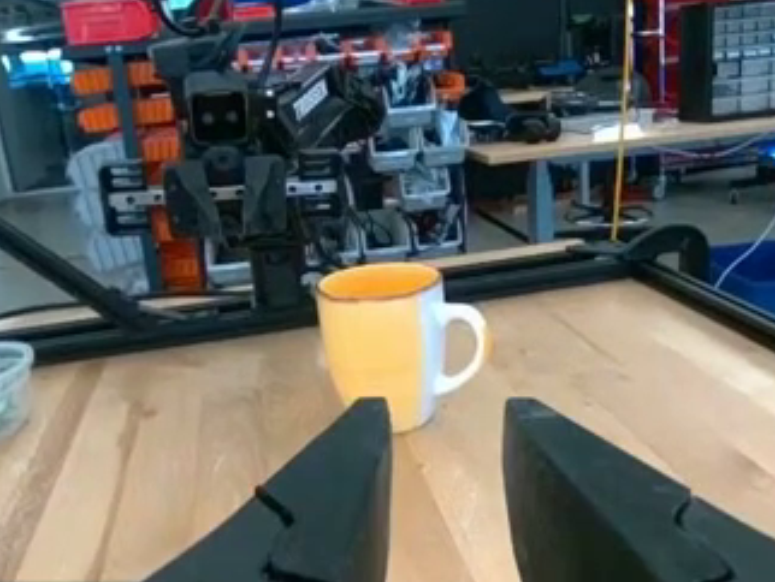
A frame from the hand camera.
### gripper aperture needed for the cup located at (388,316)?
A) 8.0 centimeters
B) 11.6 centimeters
B)

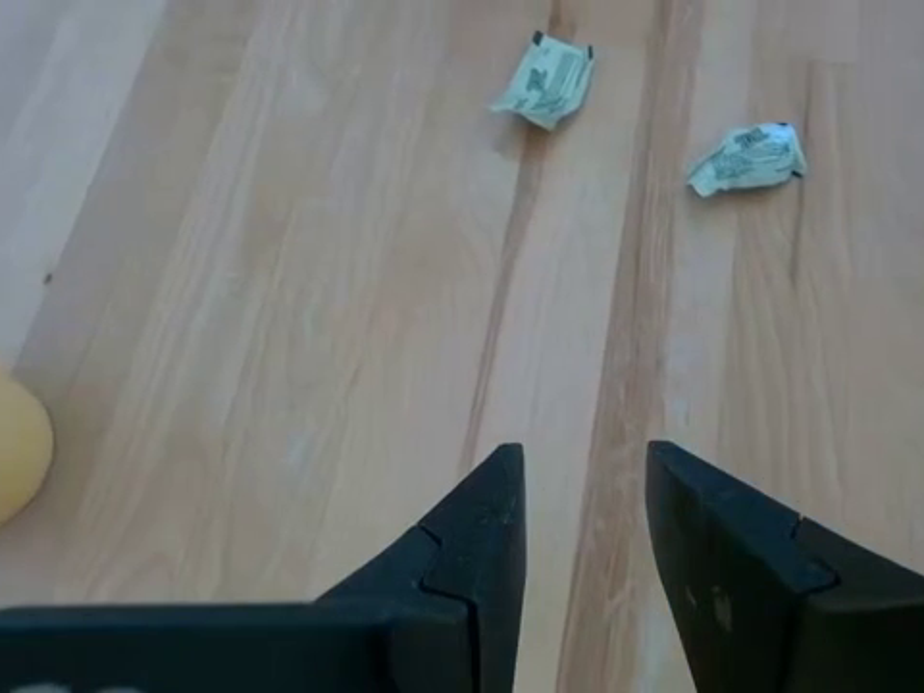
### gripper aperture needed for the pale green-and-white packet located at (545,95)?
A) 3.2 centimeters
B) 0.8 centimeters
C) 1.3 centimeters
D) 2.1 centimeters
A)

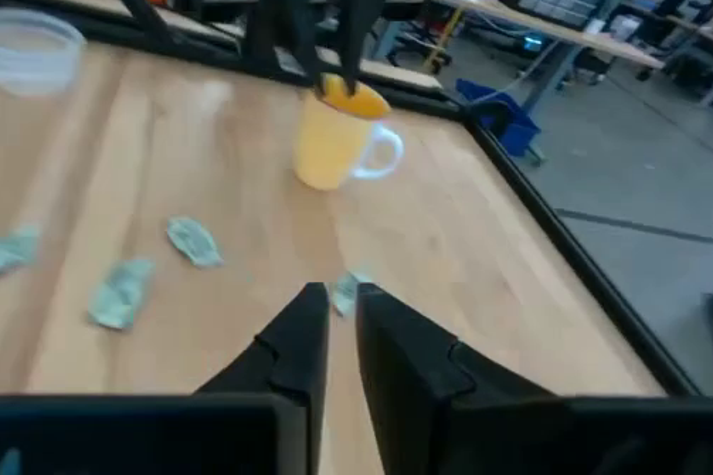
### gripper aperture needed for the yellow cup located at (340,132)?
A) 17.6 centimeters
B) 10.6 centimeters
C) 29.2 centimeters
B)

